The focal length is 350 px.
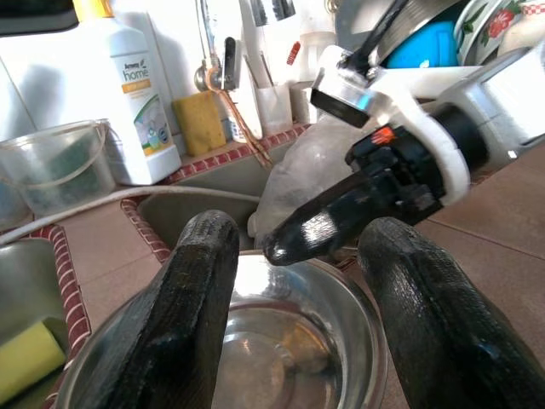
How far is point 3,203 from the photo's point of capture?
1.357ft

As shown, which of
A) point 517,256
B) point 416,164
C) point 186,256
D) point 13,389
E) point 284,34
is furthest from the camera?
point 284,34

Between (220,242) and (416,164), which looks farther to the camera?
(416,164)

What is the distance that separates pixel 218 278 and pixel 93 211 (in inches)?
15.84

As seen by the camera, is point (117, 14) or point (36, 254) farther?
point (117, 14)

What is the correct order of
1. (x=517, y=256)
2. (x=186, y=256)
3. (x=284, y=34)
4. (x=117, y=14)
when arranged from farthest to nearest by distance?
(x=284, y=34) → (x=117, y=14) → (x=517, y=256) → (x=186, y=256)

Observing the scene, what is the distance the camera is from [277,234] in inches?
7.44

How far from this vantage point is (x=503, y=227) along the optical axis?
0.247m

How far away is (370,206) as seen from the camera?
0.177 meters

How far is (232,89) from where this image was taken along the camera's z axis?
0.517m

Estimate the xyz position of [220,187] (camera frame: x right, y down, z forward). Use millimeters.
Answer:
(-83, -23, 536)

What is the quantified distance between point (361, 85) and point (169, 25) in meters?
0.437

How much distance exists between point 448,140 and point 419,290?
0.136 metres

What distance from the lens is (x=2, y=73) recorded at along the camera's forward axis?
1.401 feet

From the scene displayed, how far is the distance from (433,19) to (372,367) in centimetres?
57.0

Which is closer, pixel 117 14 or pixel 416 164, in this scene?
pixel 416 164

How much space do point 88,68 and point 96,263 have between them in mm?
250

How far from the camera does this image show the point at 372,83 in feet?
0.625

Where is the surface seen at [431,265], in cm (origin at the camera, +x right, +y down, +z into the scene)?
(3.3, 1.3, 7.2)

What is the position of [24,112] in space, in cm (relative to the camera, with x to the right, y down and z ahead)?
(-32.8, -11.8, 44.9)

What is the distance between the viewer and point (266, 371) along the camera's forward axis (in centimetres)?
17.4

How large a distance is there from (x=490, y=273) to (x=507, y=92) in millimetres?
105

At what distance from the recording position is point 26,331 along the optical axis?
42.6 centimetres
